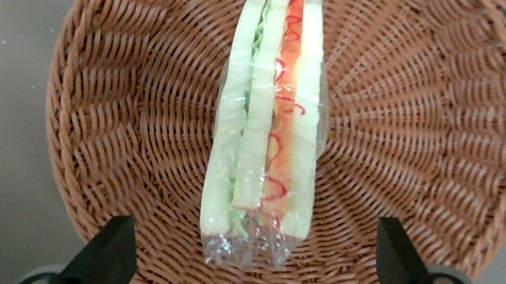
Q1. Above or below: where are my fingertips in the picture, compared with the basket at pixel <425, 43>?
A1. below

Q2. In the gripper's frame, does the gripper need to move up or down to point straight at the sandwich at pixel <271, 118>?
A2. up

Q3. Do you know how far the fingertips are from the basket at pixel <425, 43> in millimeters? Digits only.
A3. 176

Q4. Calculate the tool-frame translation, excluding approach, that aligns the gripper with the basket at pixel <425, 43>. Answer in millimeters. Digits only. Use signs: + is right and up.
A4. 104, 65

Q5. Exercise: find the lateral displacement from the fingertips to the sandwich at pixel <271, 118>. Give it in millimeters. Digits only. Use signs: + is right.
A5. 4

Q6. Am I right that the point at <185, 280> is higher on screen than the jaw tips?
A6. no

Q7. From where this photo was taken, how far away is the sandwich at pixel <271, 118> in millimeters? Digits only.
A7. 199

